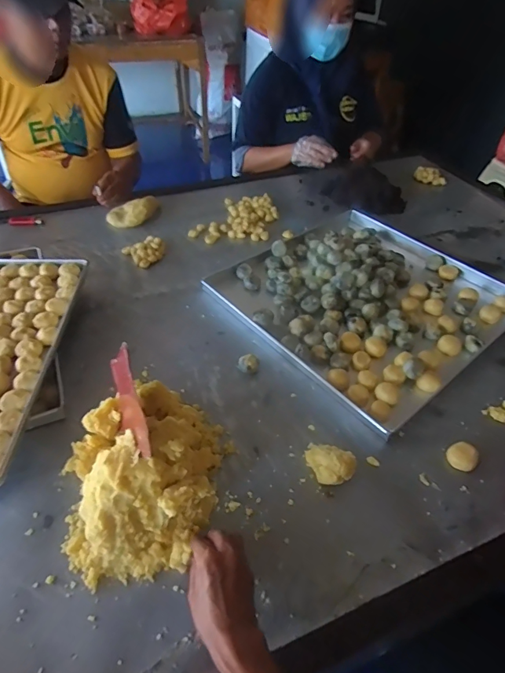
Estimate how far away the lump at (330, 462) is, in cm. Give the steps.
Endpoints: (306, 463), (356, 463)
Physical span ≈ 7.6 cm
Apparent span = 356 - 306 = 50 px
Focal length ≈ 430 px
Depth = focal length * physical span / apparent span = 430 * 7.6 / 50 = 65.4 cm
